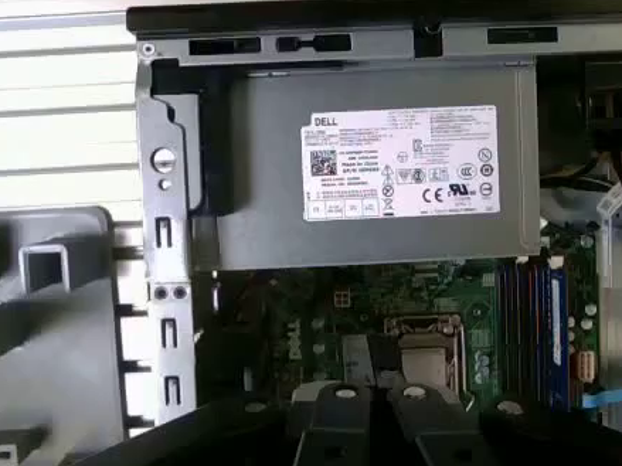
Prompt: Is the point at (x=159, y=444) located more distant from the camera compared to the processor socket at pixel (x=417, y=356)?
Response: nope

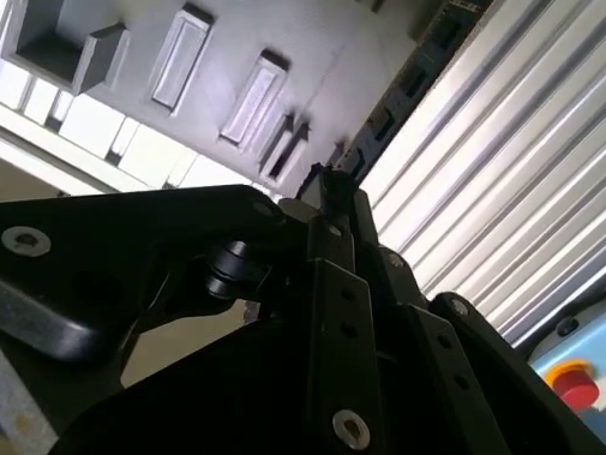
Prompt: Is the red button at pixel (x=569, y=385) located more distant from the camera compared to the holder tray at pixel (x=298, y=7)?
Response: yep

